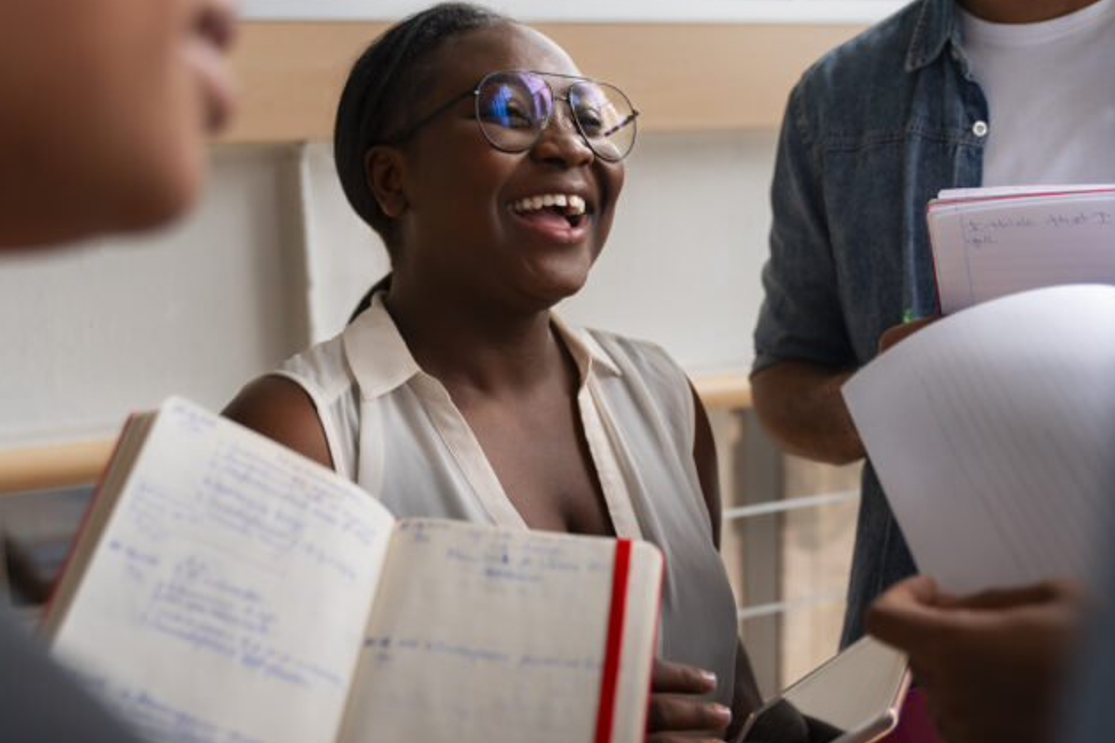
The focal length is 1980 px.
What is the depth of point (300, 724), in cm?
92.0
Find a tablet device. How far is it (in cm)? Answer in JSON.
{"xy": [805, 735], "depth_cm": 104.6}
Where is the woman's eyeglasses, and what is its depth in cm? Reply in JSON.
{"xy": [534, 112], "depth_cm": 130.4}
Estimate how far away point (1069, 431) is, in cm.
95.8
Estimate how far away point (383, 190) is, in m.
1.36
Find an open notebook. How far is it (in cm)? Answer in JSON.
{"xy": [1037, 240], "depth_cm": 109.4}
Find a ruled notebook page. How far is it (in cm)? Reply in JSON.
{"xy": [231, 605], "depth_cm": 93.2}
